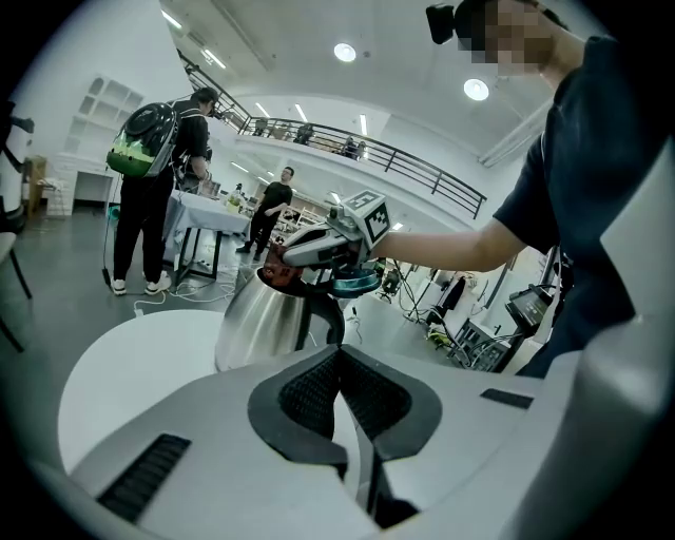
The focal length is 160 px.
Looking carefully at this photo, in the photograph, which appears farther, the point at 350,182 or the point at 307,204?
the point at 307,204

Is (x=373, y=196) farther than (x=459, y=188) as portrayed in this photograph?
No

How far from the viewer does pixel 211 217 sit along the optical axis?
1063mm

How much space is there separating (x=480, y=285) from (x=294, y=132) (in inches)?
276.50

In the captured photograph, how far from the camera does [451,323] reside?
3402 mm

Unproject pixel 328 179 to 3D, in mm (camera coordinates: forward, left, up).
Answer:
(4880, 351, 2846)

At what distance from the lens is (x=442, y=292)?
12.682 ft

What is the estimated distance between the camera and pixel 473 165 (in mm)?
3590

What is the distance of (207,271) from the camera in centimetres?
157.4

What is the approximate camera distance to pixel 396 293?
6.072 metres

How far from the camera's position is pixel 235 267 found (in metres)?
2.152

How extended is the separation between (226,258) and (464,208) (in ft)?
19.203

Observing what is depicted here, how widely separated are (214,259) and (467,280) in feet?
15.963

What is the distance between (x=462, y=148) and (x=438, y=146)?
0.886 metres

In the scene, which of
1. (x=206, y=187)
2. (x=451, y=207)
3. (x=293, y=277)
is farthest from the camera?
(x=206, y=187)

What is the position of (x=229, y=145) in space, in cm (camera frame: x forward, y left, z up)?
(439.6, 408.6, 452.2)

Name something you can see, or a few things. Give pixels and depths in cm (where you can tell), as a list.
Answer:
- thin reddish tea bag [276, 273]: 23.8 cm
- kettle [253, 322]

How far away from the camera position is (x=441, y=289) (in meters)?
3.875
